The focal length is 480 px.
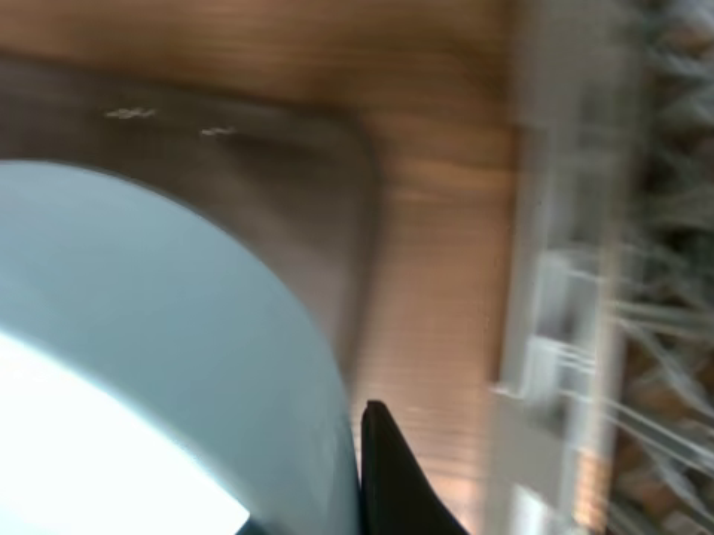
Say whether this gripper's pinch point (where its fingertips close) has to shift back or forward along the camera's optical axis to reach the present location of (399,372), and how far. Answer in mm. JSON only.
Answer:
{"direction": "forward", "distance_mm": 192}

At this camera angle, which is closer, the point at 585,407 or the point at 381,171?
the point at 585,407

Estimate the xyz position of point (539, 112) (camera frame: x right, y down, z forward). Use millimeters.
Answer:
(96, -82, 255)

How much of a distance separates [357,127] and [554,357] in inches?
6.57

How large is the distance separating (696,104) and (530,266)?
0.15 m

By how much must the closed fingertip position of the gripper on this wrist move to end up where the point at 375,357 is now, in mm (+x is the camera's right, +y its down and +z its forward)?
(12, 19, 192)

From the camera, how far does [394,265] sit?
0.943 feet

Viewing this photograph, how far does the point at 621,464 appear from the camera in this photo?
0.918ft

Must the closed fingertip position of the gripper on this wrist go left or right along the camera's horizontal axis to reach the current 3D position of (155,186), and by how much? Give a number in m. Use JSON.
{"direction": "left", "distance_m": 0.119}

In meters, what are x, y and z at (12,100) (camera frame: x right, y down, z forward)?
(-0.207, -0.101, 0.285)

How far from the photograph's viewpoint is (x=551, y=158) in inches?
9.27

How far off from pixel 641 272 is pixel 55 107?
356mm

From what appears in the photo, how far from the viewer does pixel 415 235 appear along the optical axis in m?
0.29

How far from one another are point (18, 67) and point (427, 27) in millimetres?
246

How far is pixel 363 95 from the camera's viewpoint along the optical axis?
0.29 meters

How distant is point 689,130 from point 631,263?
86 millimetres

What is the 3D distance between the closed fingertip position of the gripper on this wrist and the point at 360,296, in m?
0.19

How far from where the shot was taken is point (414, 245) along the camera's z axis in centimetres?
28.8

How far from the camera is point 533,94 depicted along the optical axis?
0.868 ft

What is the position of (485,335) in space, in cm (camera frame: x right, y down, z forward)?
(7.6, 4.0, 28.8)

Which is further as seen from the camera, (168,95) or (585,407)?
(168,95)

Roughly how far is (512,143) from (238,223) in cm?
17.0

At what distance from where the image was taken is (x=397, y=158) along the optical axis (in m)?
0.29

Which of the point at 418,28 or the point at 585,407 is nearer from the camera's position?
the point at 585,407

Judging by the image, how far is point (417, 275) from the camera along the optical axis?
28.8 centimetres
